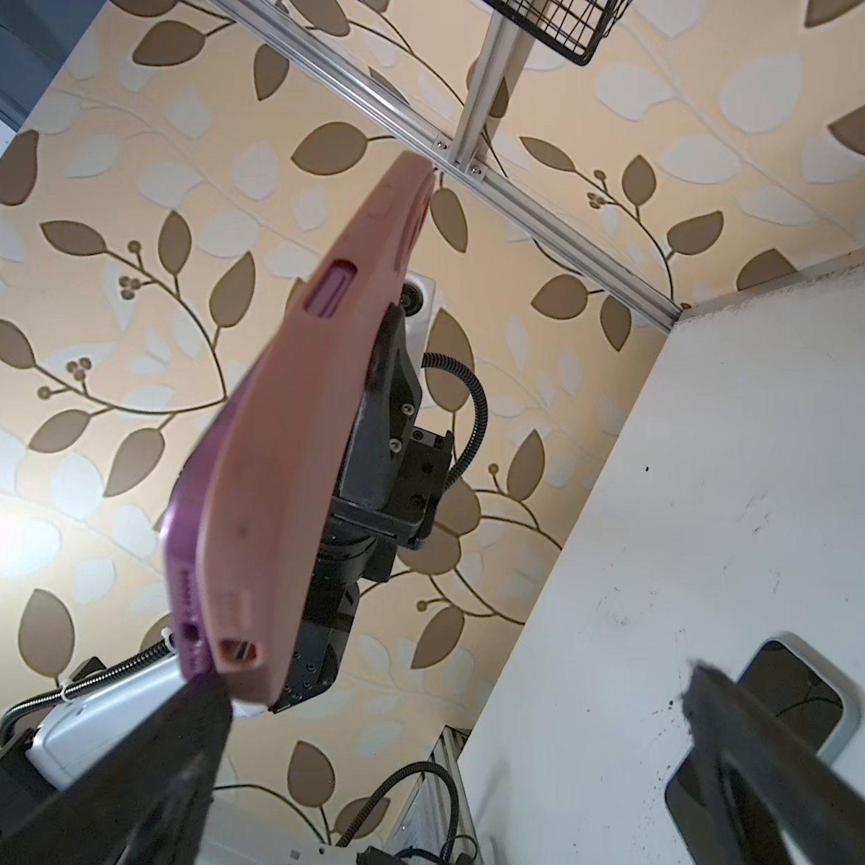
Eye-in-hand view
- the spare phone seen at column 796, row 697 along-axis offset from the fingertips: 15.0 cm
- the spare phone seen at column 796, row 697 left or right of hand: right
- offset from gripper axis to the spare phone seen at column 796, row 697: right by 22.5 cm, down by 20.5 cm
